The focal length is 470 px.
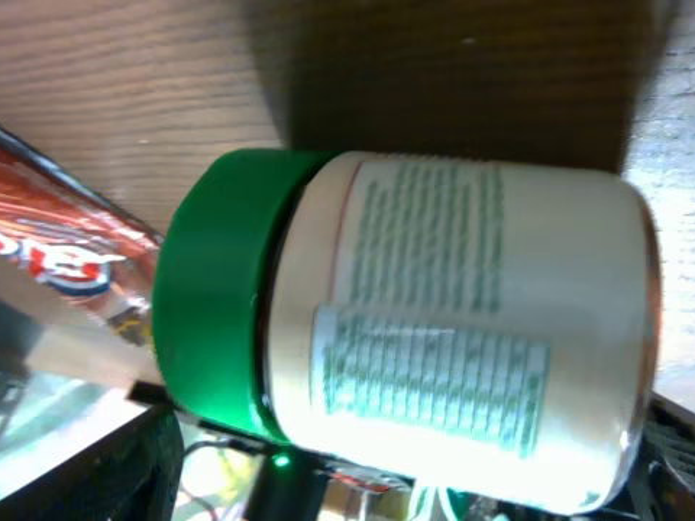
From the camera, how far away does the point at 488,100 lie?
93 mm

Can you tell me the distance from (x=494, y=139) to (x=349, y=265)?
0.05 meters

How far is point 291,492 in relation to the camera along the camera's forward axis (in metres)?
0.41

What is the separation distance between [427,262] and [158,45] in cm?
8.2

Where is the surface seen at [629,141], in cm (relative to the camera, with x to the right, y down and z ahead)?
(5.7, -2.4, 9.0)

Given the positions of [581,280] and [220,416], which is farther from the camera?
[220,416]

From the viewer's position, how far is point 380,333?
0.241 ft

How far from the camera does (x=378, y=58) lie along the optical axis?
0.09 metres

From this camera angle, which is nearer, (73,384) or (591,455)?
(591,455)

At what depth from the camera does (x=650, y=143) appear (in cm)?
8.9

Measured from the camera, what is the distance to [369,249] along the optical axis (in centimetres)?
7.6

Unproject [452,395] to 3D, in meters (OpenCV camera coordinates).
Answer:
(0.016, 0.021, 0.071)

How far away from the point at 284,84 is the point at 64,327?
1.180 ft

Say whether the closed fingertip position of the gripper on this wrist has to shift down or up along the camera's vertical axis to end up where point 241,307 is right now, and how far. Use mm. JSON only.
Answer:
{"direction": "up", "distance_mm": 26}

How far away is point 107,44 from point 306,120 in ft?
0.16

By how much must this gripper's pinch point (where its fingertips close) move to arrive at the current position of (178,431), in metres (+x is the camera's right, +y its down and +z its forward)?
(-0.041, 0.000, 0.004)

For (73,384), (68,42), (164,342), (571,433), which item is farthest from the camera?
(73,384)

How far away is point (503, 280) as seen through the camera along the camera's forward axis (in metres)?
0.07

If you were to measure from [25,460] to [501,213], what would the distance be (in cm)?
92.7

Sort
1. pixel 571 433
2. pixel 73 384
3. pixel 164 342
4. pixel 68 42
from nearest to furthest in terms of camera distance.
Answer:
pixel 571 433 → pixel 164 342 → pixel 68 42 → pixel 73 384

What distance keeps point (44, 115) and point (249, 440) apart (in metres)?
0.38

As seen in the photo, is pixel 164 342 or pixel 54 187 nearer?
pixel 164 342

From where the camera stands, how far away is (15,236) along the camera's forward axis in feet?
0.57

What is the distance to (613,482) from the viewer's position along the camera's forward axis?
69mm

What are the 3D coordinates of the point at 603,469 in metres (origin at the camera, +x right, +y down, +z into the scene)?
(0.039, 0.032, 0.068)

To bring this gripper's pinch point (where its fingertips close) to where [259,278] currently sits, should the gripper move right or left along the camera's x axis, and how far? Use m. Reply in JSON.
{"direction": "left", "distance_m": 0.022}

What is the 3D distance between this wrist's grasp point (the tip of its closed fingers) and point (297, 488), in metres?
0.36
